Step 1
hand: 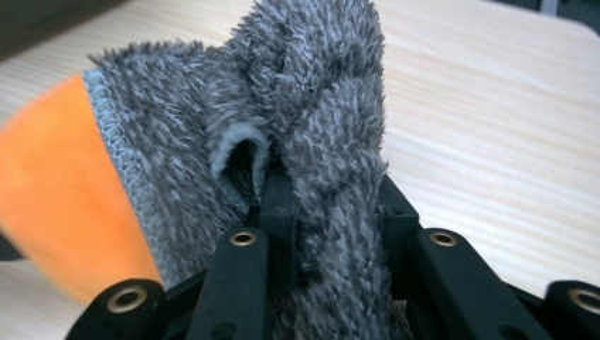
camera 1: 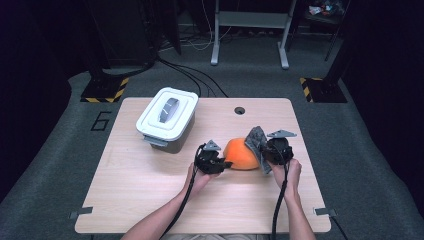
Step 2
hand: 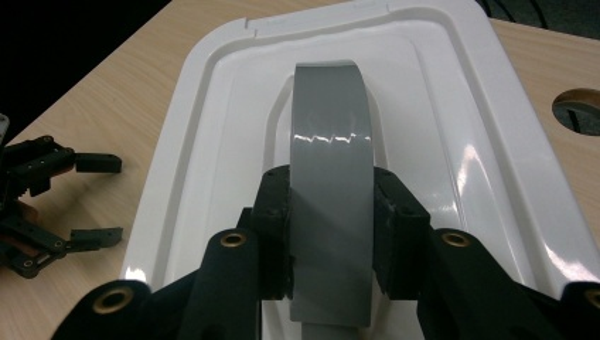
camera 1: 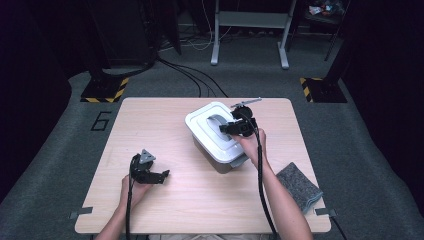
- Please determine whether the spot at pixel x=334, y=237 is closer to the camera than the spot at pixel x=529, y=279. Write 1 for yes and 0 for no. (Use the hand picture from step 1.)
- 1
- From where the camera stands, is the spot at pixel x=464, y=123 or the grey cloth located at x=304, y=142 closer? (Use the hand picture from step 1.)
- That would be the grey cloth located at x=304, y=142.
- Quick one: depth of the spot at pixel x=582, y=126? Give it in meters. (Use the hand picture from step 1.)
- Its depth is about 0.25 m.
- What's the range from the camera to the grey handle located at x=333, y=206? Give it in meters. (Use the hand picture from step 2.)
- The depth is 0.08 m.
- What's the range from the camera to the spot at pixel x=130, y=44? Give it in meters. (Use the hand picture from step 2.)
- Maybe 0.46 m.
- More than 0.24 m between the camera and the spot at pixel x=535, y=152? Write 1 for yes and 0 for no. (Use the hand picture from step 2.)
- 0
